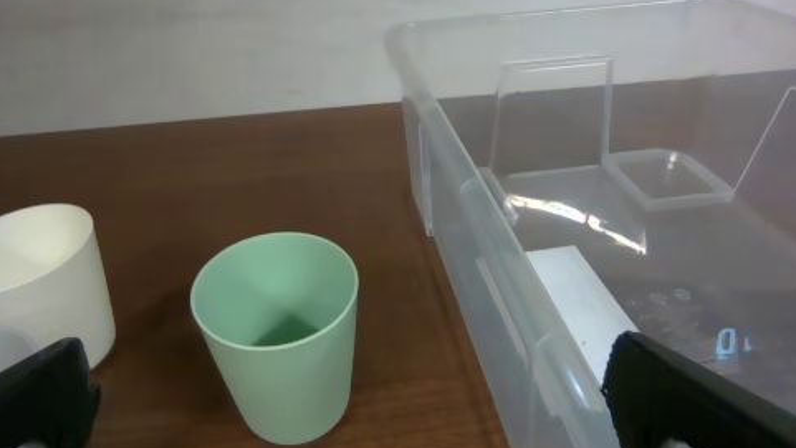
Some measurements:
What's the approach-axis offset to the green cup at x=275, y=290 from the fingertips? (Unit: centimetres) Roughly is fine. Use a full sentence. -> Along the tool axis, the green cup at x=275, y=290 sits beyond the tool tip by 16 cm.
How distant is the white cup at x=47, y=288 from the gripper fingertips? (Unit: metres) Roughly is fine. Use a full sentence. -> From the fingertips, the distance to the white cup at x=47, y=288 comes to 0.23 m.
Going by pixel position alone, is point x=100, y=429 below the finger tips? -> Yes.
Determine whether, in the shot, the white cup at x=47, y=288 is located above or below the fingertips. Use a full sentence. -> The white cup at x=47, y=288 appears above the fingertips in the shot.
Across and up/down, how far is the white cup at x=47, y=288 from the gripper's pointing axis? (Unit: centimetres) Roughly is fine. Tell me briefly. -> Shift 15 cm left and 10 cm down.
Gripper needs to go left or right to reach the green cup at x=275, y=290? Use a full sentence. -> The green cup at x=275, y=290 is positioned to the gripper's left.
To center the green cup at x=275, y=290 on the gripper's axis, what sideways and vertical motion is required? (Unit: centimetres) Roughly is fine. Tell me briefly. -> The gripper should go 4 cm left and 11 cm down.
